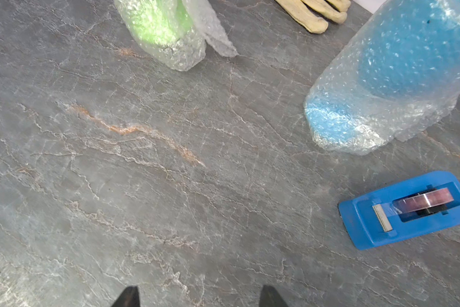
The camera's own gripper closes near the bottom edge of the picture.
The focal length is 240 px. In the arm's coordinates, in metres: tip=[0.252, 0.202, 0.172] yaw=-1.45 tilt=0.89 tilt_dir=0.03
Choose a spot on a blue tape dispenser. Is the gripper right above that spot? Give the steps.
Blue tape dispenser: pixel (419, 206)
Spot straight below the gripper: (180, 290)
Offset right in the image ≈ 0.238 m
Offset up in the image ≈ 0.073 m
Image right, in the arm's axes = (cos(yaw), sin(yaw)) = (cos(-1.45), sin(-1.45)) = (0.121, -0.993)
Image up, in the arm's axes = (-sin(yaw), cos(yaw)) = (0.993, 0.121)
Move = offset right × image right + offset up × image up = 0.238 × (0.121, -0.993) + 0.073 × (0.993, 0.121) = (0.101, -0.228) m
Target = tip + move = (0.252, 0.202) + (0.101, -0.228) = (0.353, -0.026) m
Length of the move = √(0.101² + (-0.228)²) = 0.249 m
Lined up (within 0.02 m)? 0.249 ≥ 0.02, so no
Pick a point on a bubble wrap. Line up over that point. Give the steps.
Bubble wrap: pixel (458, 23)
Spot straight below the gripper: (180, 290)
Offset right in the image ≈ 0.171 m
Offset up in the image ≈ 0.154 m
Image right, in the arm's axes = (cos(yaw), sin(yaw)) = (cos(-1.45), sin(-1.45)) = (0.121, -0.993)
Image up, in the arm's axes = (-sin(yaw), cos(yaw)) = (0.993, 0.121)
Move = offset right × image right + offset up × image up = 0.171 × (0.121, -0.993) + 0.154 × (0.993, 0.121) = (0.174, -0.151) m
Target = tip + move = (0.252, 0.202) + (0.174, -0.151) = (0.426, 0.051) m
Length of the move = √(0.174² + (-0.151)²) = 0.230 m
Lined up before the move (within 0.02 m)? 0.230 ≥ 0.02, so no
